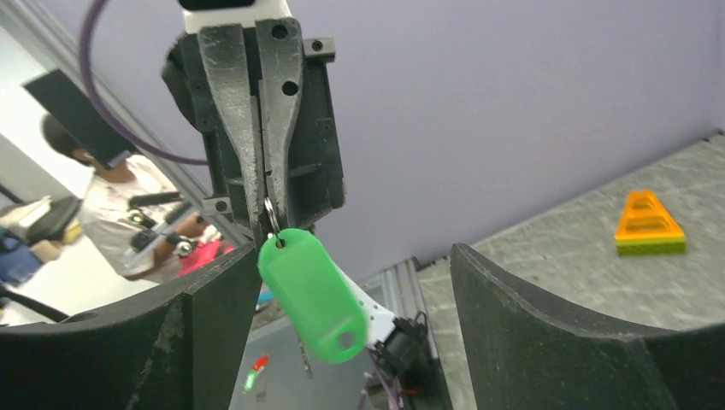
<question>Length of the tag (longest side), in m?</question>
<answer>0.047 m</answer>
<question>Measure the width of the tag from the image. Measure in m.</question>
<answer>0.021 m</answer>
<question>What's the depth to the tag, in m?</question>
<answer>0.119 m</answer>
